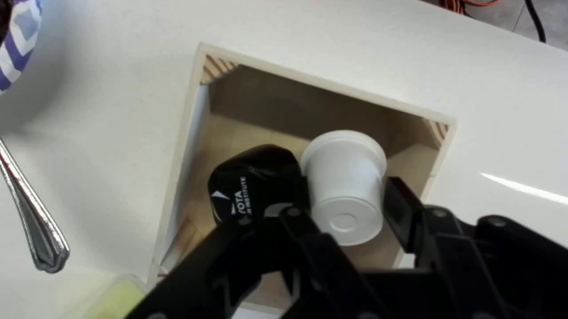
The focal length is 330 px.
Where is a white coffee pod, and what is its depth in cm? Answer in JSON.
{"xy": [344, 158], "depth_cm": 16.8}
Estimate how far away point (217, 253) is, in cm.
10.0
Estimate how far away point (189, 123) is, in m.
0.201
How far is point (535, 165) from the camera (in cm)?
23.9
